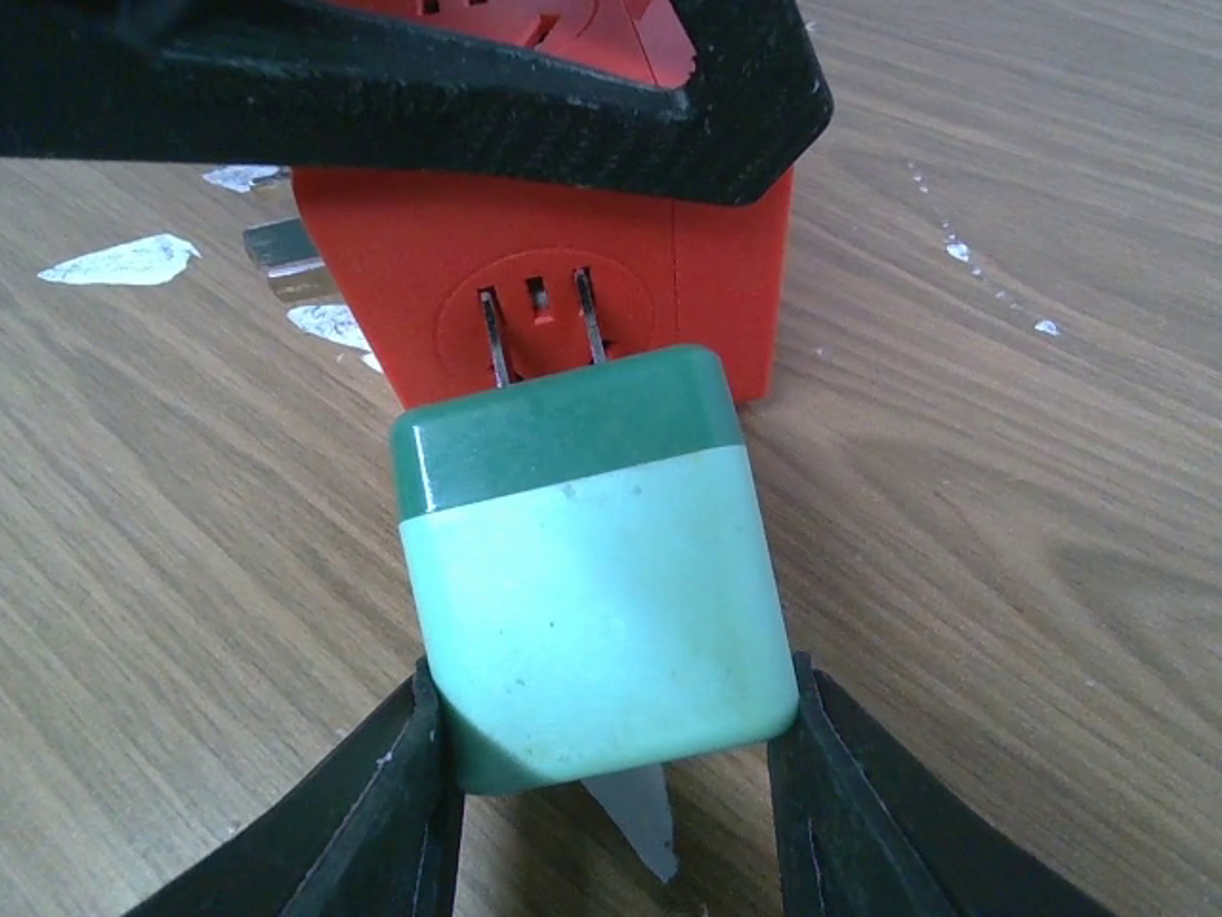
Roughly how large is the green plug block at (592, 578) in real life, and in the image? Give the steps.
True size ~ 4.3 cm
Edges: (548, 376), (633, 766)
Size in pixels = sqrt((633 - 548)**2 + (766 - 376)**2) = 399 px
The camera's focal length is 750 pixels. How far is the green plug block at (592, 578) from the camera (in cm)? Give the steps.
Distance = focal length * true size / size in pixels = 750 * 4.3 / 399 = 8.1 cm
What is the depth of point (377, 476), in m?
0.14
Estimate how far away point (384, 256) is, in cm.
8.9
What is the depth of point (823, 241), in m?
0.15
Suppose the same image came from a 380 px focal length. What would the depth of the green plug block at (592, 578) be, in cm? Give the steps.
Distance = focal length * true size / size in pixels = 380 * 4.3 / 399 = 4.1 cm
